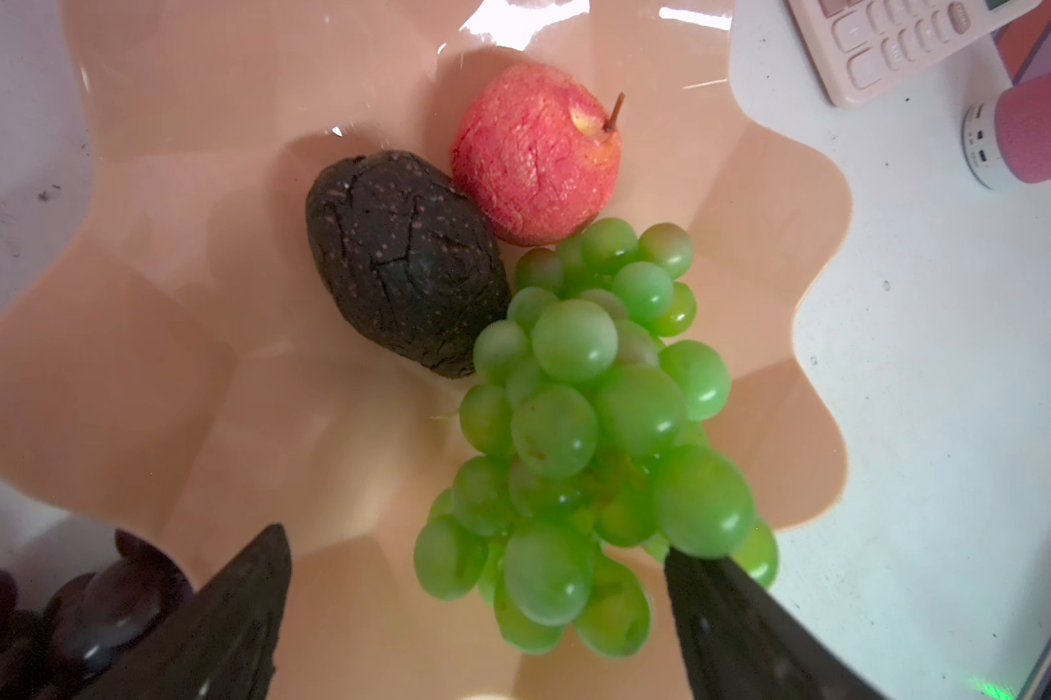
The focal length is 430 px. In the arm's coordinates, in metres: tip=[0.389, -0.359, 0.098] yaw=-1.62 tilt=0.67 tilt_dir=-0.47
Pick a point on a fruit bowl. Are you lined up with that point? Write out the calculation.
Fruit bowl: pixel (312, 431)
Spot straight below the gripper: (446, 518)
Gap right in the picture ≈ -0.037 m
Gap up in the picture ≈ 0.018 m
Picture right, in the arm's axes = (cos(yaw), sin(yaw)) = (cos(-1.62), sin(-1.62)) = (-0.049, -0.999)
Picture up, in the arm's axes = (-sin(yaw), cos(yaw)) = (0.999, -0.049)
Move = gap right × picture right + gap up × picture up = -0.037 × (-0.049, -0.999) + 0.018 × (0.999, -0.049) = (0.020, 0.036) m
Target = tip + move = (0.389, -0.359) + (0.020, 0.036) = (0.409, -0.323) m
Distance to move = √(0.020² + 0.036²) = 0.041 m
Lined up (within 0.02 m)? 0.041 ≥ 0.02, so no
